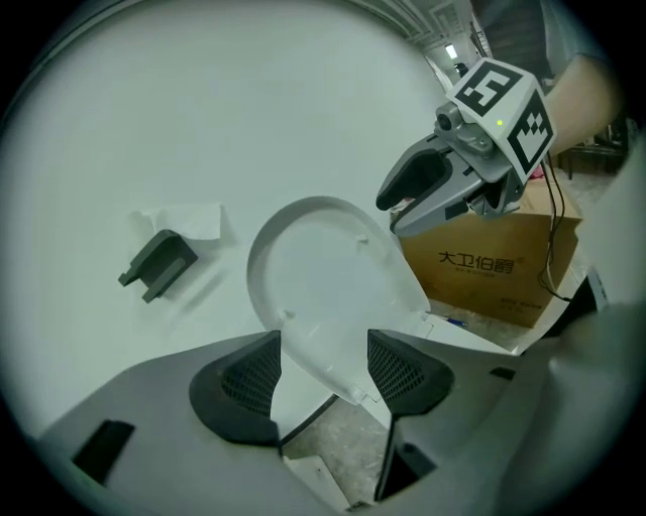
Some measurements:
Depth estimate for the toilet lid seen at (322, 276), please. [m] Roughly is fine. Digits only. 0.35
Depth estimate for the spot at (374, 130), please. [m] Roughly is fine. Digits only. 0.61
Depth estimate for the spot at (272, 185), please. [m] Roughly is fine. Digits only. 0.42
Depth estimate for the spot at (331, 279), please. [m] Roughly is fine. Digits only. 0.36
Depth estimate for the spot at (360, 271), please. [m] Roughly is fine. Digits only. 0.39
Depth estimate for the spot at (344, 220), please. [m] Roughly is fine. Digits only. 0.36
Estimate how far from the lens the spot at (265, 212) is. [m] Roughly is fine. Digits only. 0.42
